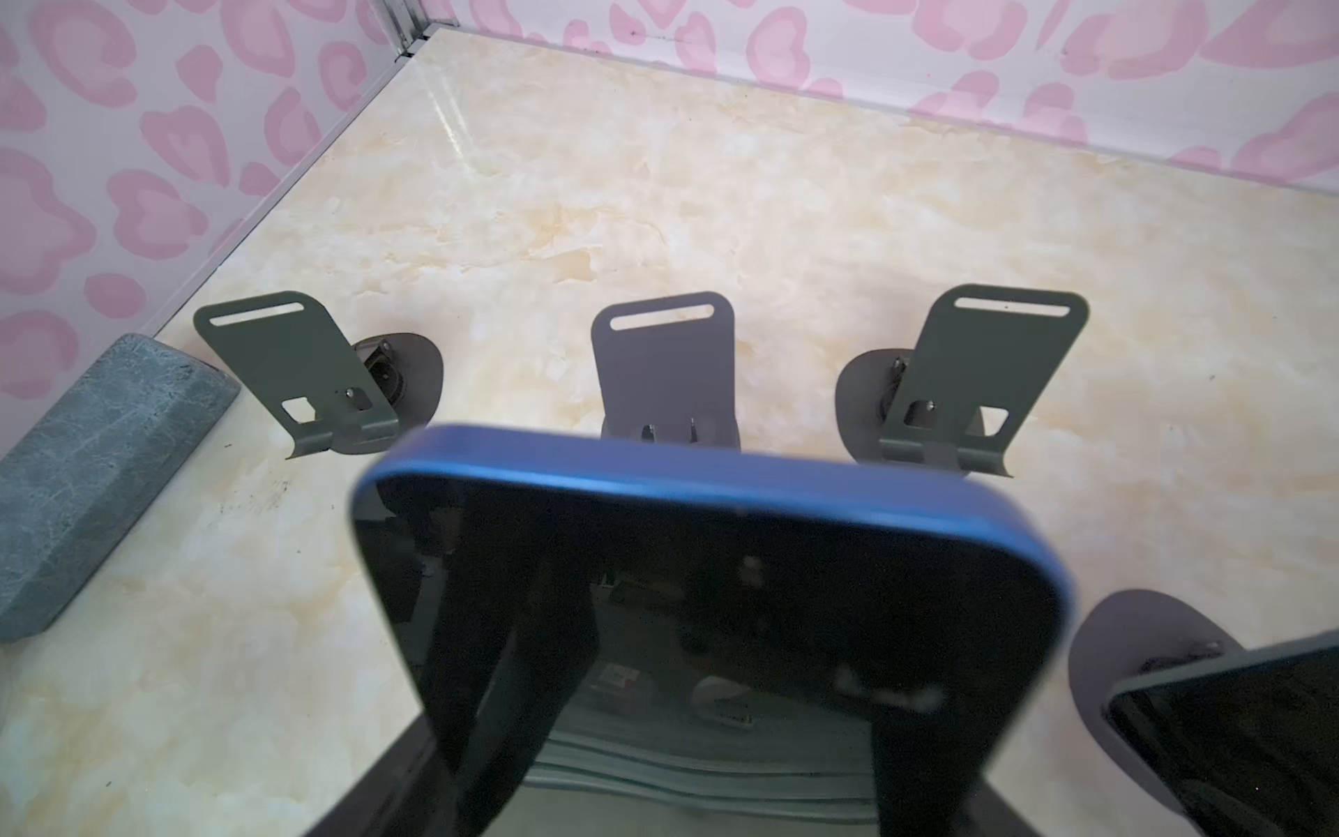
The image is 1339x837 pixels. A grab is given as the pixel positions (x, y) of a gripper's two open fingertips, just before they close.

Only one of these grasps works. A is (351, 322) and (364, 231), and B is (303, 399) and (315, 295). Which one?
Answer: B

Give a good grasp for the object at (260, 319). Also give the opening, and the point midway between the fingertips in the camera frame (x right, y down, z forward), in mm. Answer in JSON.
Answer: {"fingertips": [[218, 367], [375, 326]], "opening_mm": 79, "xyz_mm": [-186, -35, 236]}

